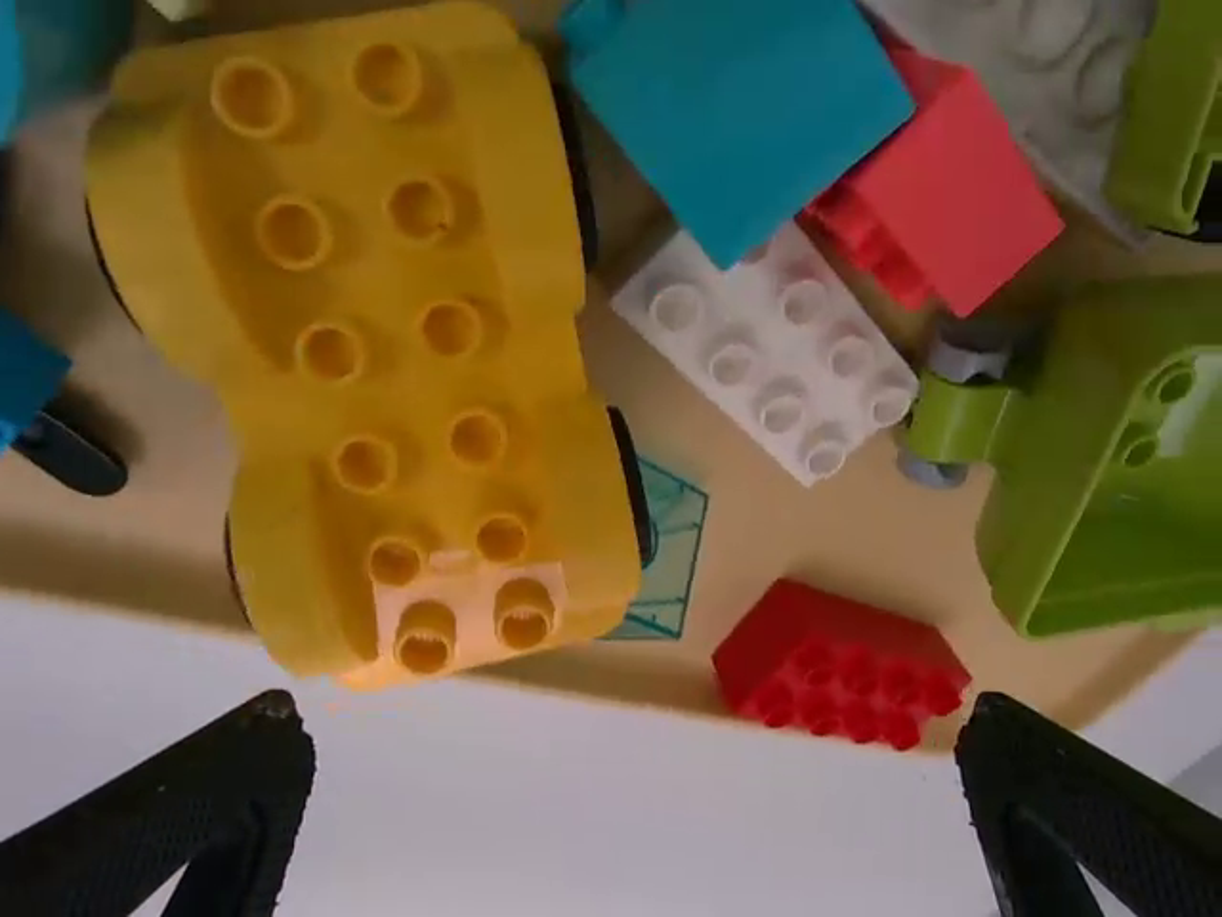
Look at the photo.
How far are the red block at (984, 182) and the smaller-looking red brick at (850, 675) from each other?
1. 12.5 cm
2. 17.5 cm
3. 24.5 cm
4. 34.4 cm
1
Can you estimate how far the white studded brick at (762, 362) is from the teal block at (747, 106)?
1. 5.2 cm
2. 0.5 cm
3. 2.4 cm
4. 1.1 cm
1
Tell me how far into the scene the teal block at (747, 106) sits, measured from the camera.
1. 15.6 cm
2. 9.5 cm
2
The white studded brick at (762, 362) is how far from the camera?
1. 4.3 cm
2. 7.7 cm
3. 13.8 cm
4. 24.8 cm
3
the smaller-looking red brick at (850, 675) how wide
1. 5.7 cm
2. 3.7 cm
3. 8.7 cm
2
